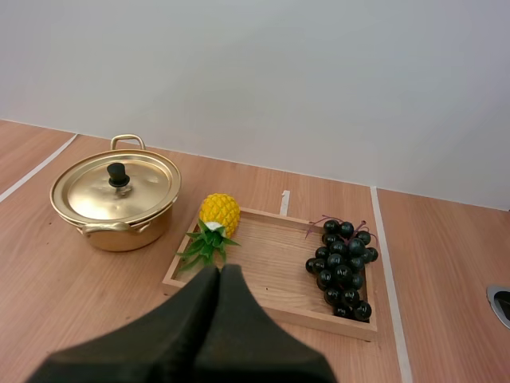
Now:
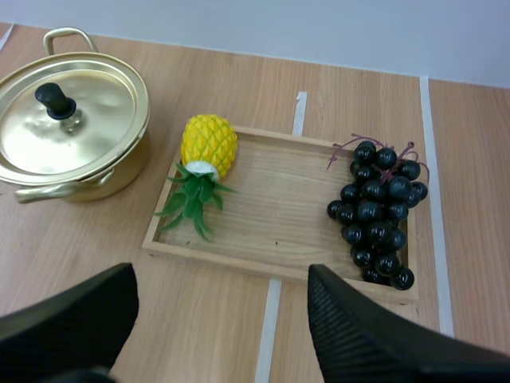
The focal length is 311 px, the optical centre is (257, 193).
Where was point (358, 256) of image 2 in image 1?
[329, 293]
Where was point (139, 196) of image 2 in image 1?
[159, 251]
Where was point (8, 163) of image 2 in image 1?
[73, 211]
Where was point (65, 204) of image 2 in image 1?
[99, 254]
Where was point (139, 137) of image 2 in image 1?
[173, 202]
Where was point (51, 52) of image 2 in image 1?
[114, 148]
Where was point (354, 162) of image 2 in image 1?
[324, 234]
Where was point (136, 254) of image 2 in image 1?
[153, 292]
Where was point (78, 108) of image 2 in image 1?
[130, 182]
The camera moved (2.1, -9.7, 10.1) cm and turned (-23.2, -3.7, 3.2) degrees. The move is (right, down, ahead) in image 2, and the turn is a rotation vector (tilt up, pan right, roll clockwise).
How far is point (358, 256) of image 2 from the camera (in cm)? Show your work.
Same point in image 1: (329, 293)
Lens distortion: small
Without the rotation = (329, 293) rotated by (23.2, 3.7, -3.2) degrees = (349, 160)
Parallax in y = 160 - 256 = -96 px
Pixels from centre = 160 - 193 = -33 px
Depth = (focal length * move down - pixels from centre * move ahead) / parallax = (311 * (-9.7) - (-33) * 10.1) / (-96) = (-3016.7 - (-333.3)) / (-96) = -2683.4 / (-96) = 28.0 cm
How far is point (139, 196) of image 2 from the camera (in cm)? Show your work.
Same point in image 1: (159, 251)
Lens distortion: small
Without the rotation = (159, 251) rotated by (23.2, 3.7, -3.2) degrees = (180, 128)
Parallax in y = 128 - 196 = -68 px
Pixels from centre = 128 - 193 = -65 px
Depth = (focal length * move down - pixels from centre * move ahead) / parallax = (311 * (-9.7) - (-65) * 10.1) / (-68) = (-3016.7 - (-656.5)) / (-68) = -2360.2 / (-68) = 34.7 cm
